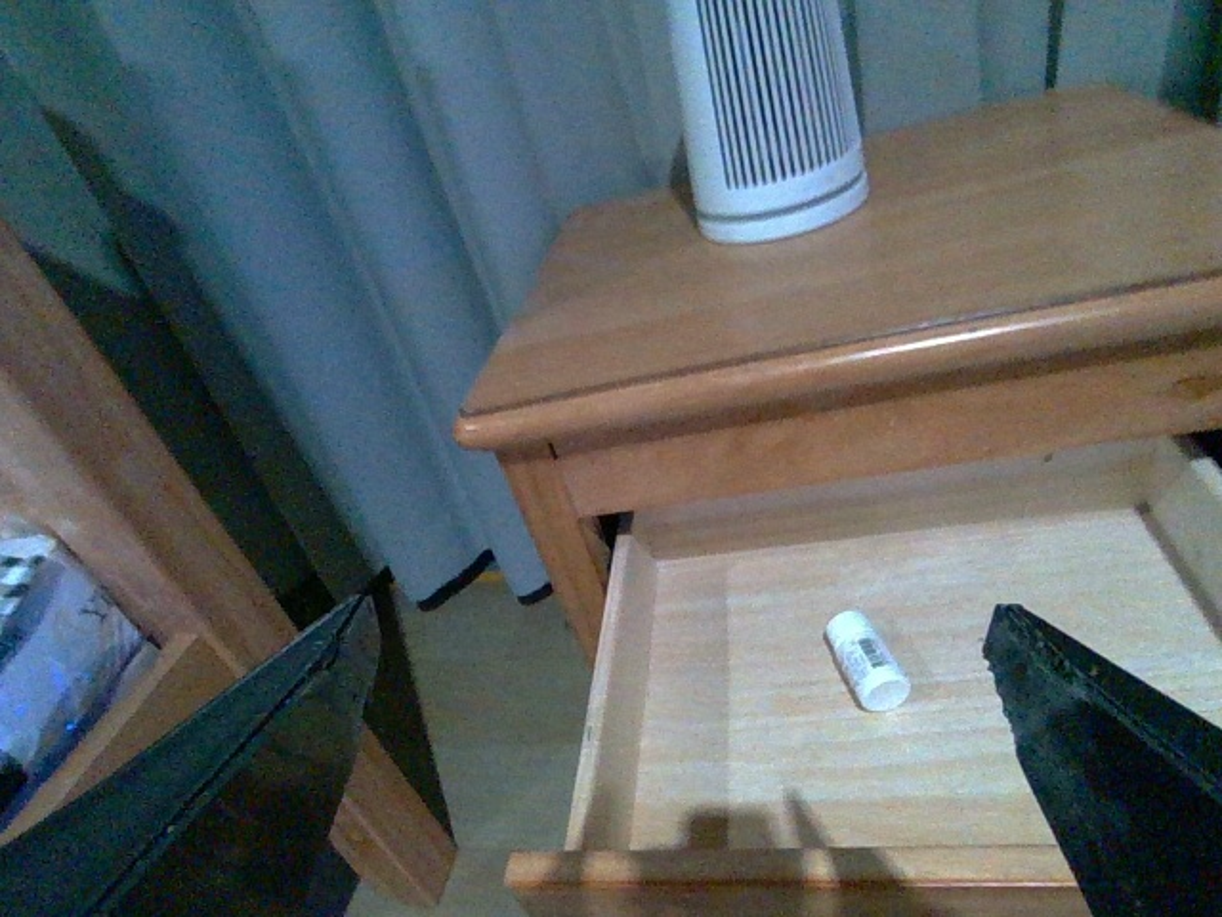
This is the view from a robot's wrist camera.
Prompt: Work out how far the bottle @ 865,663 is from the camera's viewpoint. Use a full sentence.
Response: The depth at the bottle @ 865,663 is 0.440 m.

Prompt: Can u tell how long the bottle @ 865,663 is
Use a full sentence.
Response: The overall length of the bottle @ 865,663 works out to 0.067 m.

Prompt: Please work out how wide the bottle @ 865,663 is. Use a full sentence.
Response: Edge to edge, the bottle @ 865,663 spans 0.030 m.

